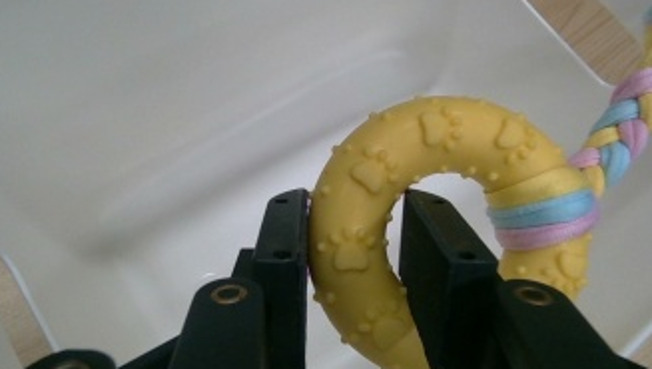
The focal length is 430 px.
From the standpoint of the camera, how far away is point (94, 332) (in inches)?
8.52

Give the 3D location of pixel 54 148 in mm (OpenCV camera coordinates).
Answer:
(-116, -15, 181)

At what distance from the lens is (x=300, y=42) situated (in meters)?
0.25

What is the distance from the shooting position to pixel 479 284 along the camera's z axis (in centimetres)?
7.6

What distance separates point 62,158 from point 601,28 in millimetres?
375

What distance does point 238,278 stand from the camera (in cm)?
7.4

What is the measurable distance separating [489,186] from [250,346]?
66 mm

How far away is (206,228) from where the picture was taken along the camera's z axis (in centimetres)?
24.3

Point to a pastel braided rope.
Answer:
(649,90)

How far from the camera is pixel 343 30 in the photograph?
26.4 cm

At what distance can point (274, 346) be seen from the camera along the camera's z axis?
7.7cm

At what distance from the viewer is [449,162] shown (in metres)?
0.10

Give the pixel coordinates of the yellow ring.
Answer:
[389,252]

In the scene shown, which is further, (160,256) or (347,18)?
(347,18)

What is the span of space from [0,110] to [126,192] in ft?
0.30

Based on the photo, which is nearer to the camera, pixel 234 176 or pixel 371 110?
pixel 234 176

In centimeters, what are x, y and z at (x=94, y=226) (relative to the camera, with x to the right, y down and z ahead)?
(-12.3, 2.2, 22.6)

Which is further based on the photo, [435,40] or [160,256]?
[435,40]

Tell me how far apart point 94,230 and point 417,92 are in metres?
0.21
